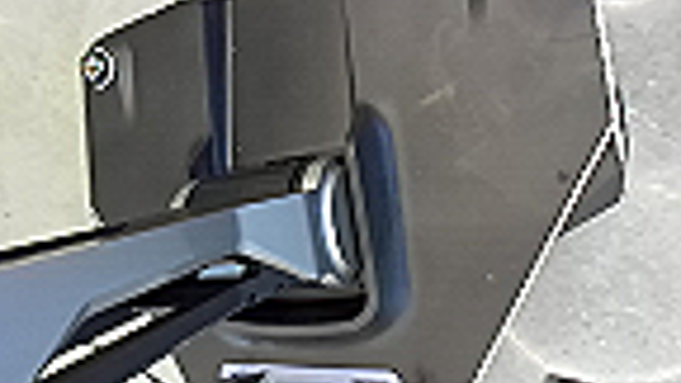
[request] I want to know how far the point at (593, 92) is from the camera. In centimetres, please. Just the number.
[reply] 35.2
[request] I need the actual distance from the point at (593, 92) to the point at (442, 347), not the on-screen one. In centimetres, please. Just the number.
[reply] 25.8
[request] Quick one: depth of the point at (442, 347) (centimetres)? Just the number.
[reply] 39.0
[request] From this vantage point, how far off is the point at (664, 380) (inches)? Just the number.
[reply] 23.6
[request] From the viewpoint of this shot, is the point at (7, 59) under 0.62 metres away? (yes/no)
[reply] No
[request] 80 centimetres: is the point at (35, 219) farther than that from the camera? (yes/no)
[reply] Yes
